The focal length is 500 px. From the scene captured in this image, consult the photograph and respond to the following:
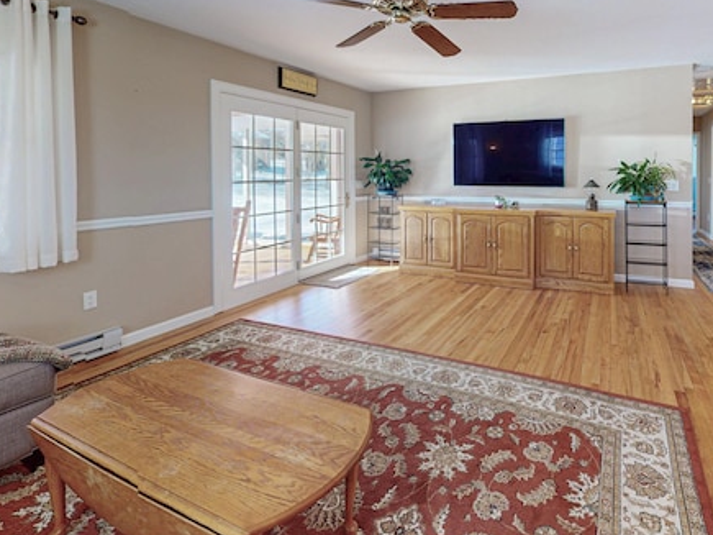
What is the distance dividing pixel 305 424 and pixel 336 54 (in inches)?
155

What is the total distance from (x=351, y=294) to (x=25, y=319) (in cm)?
299

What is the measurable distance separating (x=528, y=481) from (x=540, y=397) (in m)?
0.82

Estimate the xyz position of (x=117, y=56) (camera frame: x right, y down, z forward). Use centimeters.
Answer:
(-170, -149, 336)

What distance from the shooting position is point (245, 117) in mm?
4664

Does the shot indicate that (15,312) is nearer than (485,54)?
Yes

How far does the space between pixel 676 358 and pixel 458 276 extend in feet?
8.81

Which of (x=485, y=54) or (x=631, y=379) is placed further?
(x=485, y=54)

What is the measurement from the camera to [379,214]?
23.5ft

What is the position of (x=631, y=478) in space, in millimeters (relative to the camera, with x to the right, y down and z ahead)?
(1112, 853, 2169)

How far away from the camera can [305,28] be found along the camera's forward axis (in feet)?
12.6

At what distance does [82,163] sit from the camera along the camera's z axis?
3196mm

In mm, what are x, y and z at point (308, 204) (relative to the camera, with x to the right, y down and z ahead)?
(-569, -743, 5786)

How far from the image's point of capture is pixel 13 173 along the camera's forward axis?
2.68 metres

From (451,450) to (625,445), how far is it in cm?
80

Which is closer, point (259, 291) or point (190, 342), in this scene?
point (190, 342)

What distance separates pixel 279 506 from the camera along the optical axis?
132 cm

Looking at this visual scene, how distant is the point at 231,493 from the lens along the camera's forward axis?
4.47ft

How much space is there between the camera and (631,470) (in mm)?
2224

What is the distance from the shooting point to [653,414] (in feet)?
8.90

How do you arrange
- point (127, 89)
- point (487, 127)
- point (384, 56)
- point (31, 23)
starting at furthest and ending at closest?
point (487, 127) → point (384, 56) → point (127, 89) → point (31, 23)

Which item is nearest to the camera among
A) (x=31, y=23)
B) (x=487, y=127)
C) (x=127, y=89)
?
(x=31, y=23)

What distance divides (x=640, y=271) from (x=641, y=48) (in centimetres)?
243
